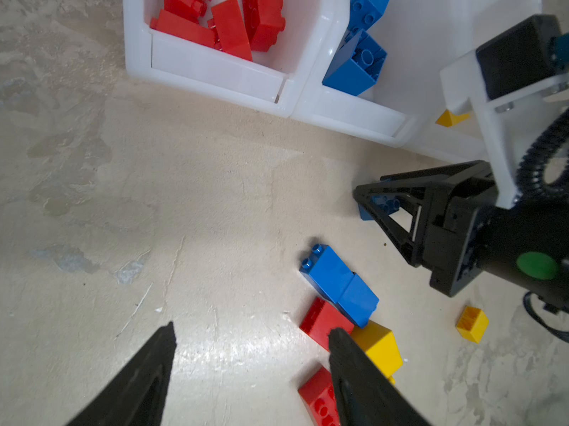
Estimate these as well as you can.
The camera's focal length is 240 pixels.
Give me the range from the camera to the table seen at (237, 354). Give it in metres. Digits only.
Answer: 0.193
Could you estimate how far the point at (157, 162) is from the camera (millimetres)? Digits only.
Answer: 172
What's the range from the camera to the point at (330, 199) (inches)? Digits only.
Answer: 9.5
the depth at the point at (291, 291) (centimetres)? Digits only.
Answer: 21.8
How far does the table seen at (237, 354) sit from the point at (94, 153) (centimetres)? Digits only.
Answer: 18.0
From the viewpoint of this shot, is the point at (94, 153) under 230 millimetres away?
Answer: yes
